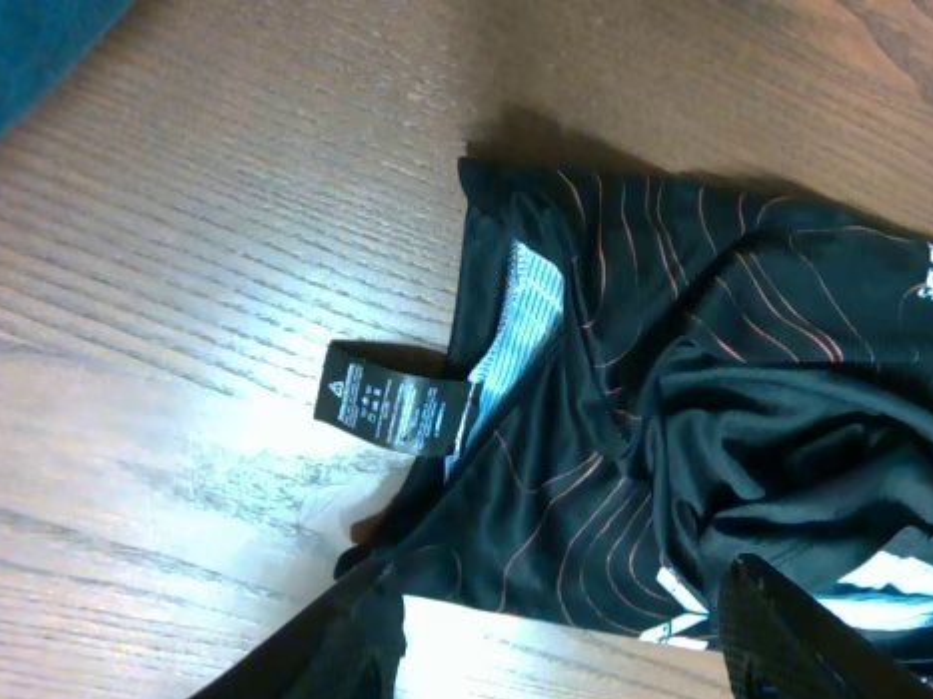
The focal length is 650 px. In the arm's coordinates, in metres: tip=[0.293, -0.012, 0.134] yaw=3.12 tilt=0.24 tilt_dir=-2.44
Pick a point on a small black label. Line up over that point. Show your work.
Small black label: at (404, 410)
Where the gripper would land: (490, 342)
Error right in the image ~ -0.030 m
Error up in the image ~ -0.023 m
Image right, in the arm's axes = (cos(yaw), sin(yaw)) = (cos(3.12), sin(3.12)) = (-1.000, 0.022)
Image up, in the arm's axes = (-sin(yaw), cos(yaw)) = (-0.022, -1.000)
Move = error right * image right + error up * image up = -0.030 * (-1.000, 0.022) + (-0.023) * (-0.022, -1.000) = (0.031, 0.022) m
New position = tip + move = (0.293, -0.012) + (0.031, 0.022) = (0.324, 0.010) m
Length of the move = sqrt(0.031**2 + 0.022**2) = 0.038 m
Lined up already (within 0.02 m)? 0.038 >= 0.02, so no
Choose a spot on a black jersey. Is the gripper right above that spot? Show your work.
Black jersey: at (794, 390)
Where the gripper would land: (490, 342)
Error right in the image ~ 0.110 m
Error up in the image ~ -0.019 m
Image right, in the arm's axes = (cos(yaw), sin(yaw)) = (cos(3.12), sin(3.12)) = (-1.000, 0.022)
Image up, in the arm's axes = (-sin(yaw), cos(yaw)) = (-0.022, -1.000)
Move = error right * image right + error up * image up = 0.110 * (-1.000, 0.022) + (-0.019) * (-0.022, -1.000) = (-0.110, 0.021) m
New position = tip + move = (0.293, -0.012) + (-0.110, 0.021) = (0.183, 0.009) m
Length of the move = sqrt((-0.110)**2 + 0.021**2) = 0.112 m
Lined up (within 0.02 m)? 0.112 >= 0.02, so no
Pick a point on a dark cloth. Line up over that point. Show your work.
Dark cloth: at (0, 46)
Where the gripper would land: (490, 342)
Error right in the image ~ -0.108 m
Error up in the image ~ 0.084 m
Image right, in the arm's axes = (cos(yaw), sin(yaw)) = (cos(3.12), sin(3.12)) = (-1.000, 0.022)
Image up, in the arm's axes = (-sin(yaw), cos(yaw)) = (-0.022, -1.000)
Move = error right * image right + error up * image up = -0.108 * (-1.000, 0.022) + 0.084 * (-0.022, -1.000) = (0.106, -0.086) m
New position = tip + move = (0.293, -0.012) + (0.106, -0.086) = (0.399, -0.098) m
Length of the move = sqrt(0.106**2 + (-0.086)**2) = 0.136 m
Lined up already (within 0.02 m)? 0.136 >= 0.02, so no
